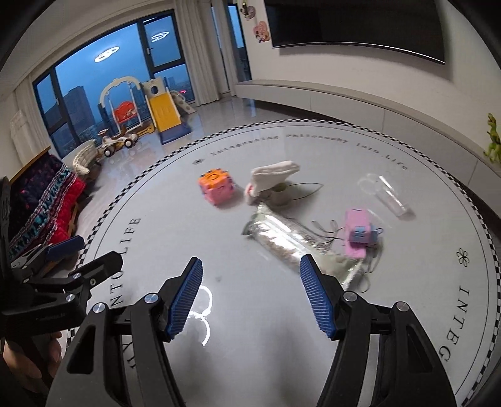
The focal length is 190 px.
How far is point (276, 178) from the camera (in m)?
0.231
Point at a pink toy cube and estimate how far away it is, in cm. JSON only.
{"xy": [216, 182], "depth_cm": 26.2}
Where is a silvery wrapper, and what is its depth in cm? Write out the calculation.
Position in the image: (289, 240)
Edge pixels: (291, 267), (311, 232)
Size in the image = √((311 - 291)² + (267 - 232)²) = 40 px
Actual size ≈ 4.0 cm
Distance from the camera = focal length × actual size / size in the image = 190 × 4.0 / 40 = 19.0 cm
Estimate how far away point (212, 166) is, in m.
0.374
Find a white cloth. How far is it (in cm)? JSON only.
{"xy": [202, 74], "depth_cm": 267.4}
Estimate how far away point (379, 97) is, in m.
0.968
